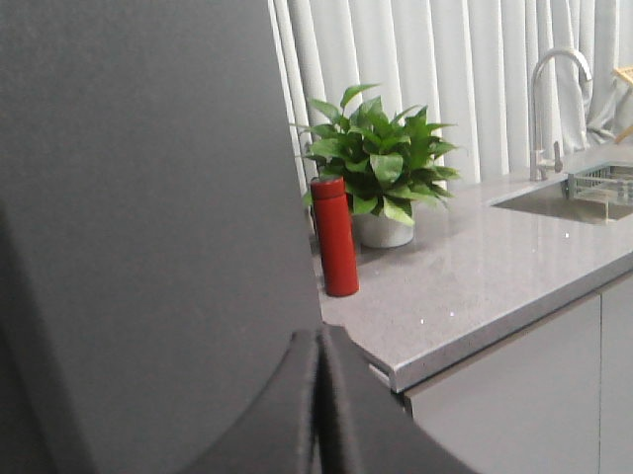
**Is there a plant in view?**
Yes

**What is the depth value of the counter at (475, 286), in millimeters? A rough figure will do. Don't guess: give "none" if it isn't shown.**
927 mm

**What's the 3D distance the red bottle at (335, 238) to the spot at pixel (535, 370), in millimeters? A rough figure will do. Don't guess: give "none" if it isn't shown.**
436 mm

